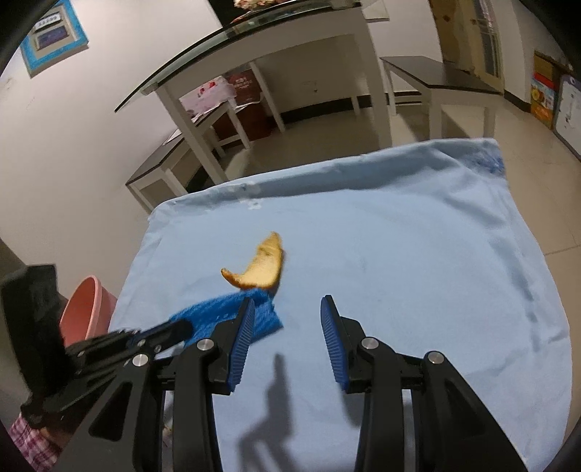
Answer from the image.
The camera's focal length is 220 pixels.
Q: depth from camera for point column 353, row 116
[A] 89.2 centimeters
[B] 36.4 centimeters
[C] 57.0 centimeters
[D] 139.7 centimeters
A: [D] 139.7 centimeters
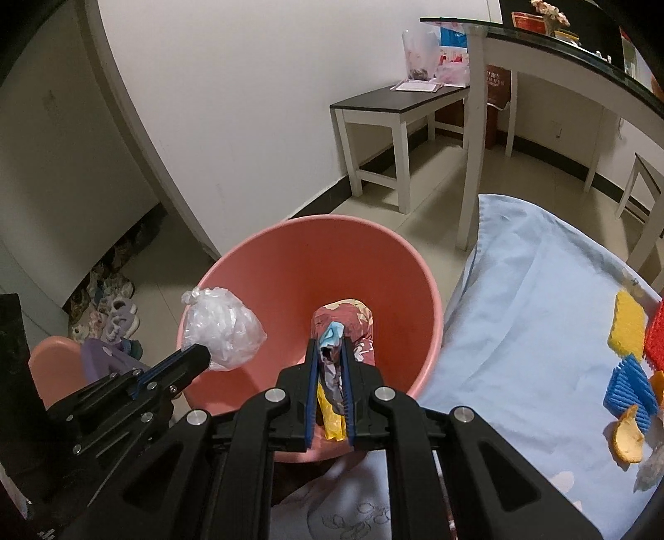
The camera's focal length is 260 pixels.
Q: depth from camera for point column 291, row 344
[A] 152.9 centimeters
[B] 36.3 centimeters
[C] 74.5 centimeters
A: [B] 36.3 centimeters
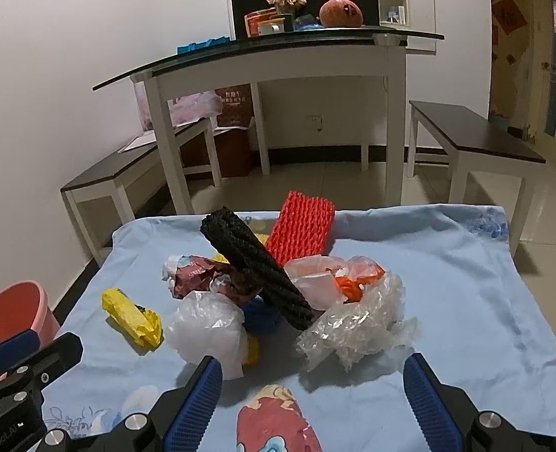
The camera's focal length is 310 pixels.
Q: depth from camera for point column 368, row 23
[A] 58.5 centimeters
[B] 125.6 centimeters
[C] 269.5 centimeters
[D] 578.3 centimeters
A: [B] 125.6 centimeters
